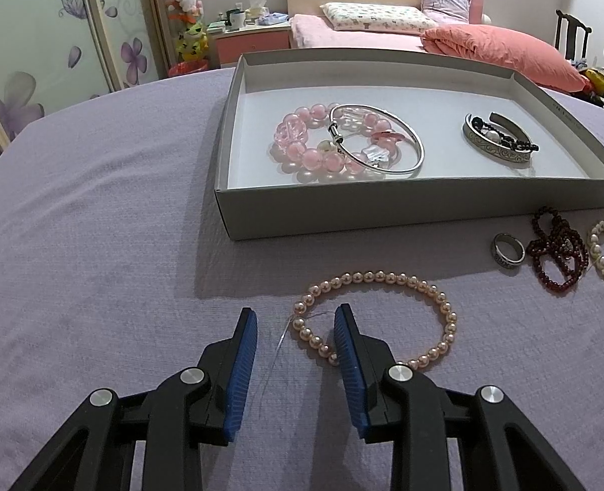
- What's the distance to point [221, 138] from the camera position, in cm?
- The depth is 16.1 cm.
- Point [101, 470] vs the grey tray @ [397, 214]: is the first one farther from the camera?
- no
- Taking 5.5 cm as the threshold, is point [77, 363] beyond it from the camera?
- yes
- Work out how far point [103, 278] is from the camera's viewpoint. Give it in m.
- It's roughly 0.142 m from the lens.
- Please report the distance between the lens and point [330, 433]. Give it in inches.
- That's 3.9 in.
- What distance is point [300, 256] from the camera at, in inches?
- That's 5.9 in.
